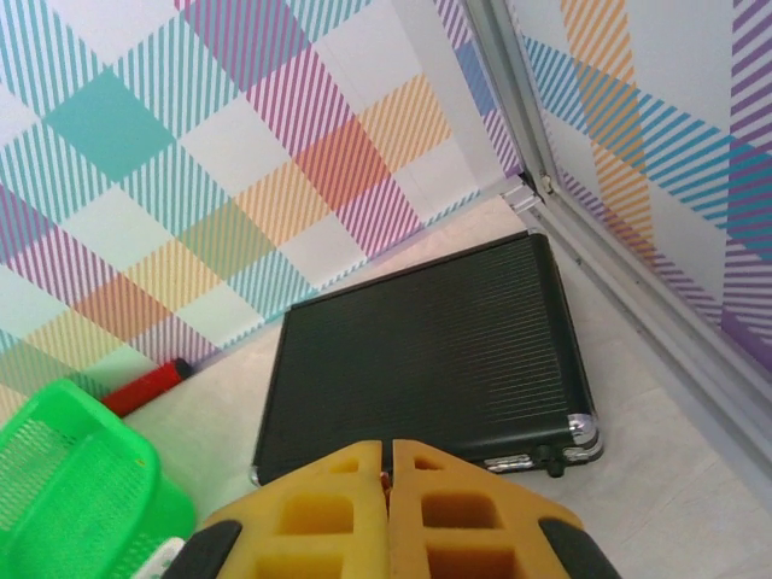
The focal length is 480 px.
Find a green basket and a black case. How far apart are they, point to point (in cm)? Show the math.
Green basket: pixel (89, 506), depth ≈ 60.3 cm
Black case: pixel (449, 352), depth ≈ 40.2 cm
Gap in the image plane ≈ 48.6 cm
Depth gap = 60.3 - 40.2 = 20.1 cm
Straight-line distance = √(gap in the image plane² + depth gap²) = √(48.6² + 20.1²) = 52.6 cm
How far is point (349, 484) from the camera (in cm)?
7.3
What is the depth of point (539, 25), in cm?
43.3
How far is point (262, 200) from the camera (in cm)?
57.3
